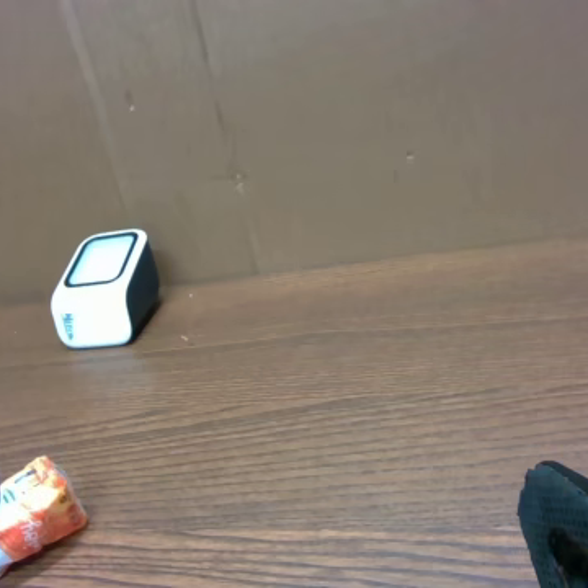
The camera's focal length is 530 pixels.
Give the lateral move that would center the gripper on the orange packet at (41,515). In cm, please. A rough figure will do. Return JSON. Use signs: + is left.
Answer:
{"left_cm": 14}
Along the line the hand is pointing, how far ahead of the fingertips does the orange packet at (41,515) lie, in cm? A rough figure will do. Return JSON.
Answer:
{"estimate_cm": 16}
